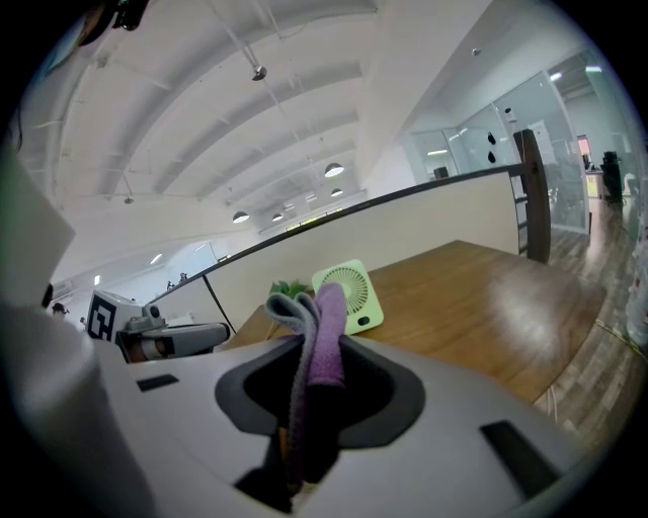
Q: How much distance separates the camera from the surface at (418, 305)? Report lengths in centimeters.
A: Roughly 32.2 cm.
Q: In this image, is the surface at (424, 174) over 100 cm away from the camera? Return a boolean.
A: True
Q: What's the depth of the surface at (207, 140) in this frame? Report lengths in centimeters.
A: Roughly 232.6 cm.
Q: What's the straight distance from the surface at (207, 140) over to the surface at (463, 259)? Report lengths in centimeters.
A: Roughly 447.3 cm.
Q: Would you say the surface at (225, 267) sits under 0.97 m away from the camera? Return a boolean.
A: True
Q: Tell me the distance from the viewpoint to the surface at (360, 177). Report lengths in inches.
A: Roughly 199.5 in.
